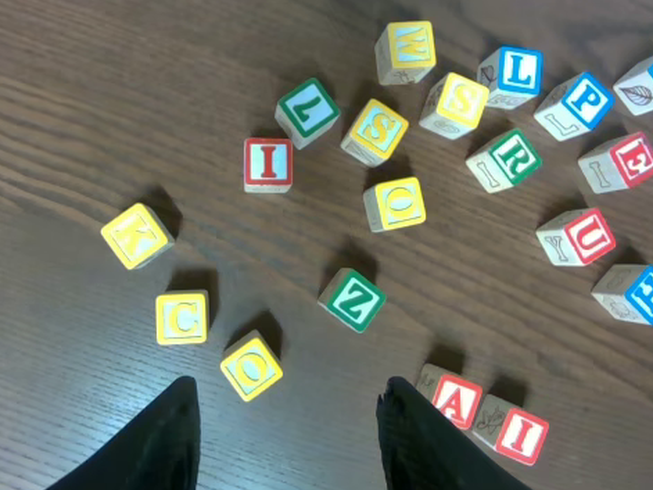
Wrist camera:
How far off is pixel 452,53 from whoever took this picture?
Depth: 33.6 cm.
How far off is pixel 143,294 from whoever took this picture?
Depth: 29.0 cm.
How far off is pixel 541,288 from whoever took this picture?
Depth: 34.3 cm.
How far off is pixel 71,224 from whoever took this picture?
Depth: 28.3 cm.
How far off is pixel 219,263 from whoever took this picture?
Depth: 30.0 cm.
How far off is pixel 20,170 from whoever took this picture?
Depth: 27.8 cm.
